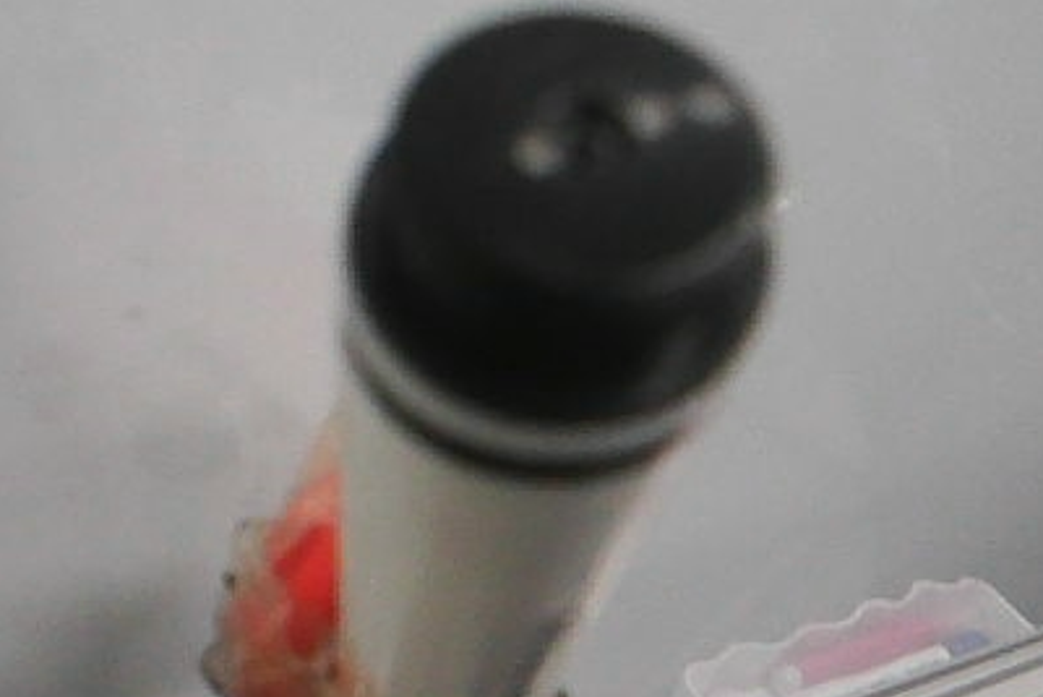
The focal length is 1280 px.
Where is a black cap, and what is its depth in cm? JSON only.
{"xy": [559, 225], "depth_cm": 5.7}
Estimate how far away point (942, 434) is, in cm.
21.5
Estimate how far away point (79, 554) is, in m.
0.13
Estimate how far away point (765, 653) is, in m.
0.26
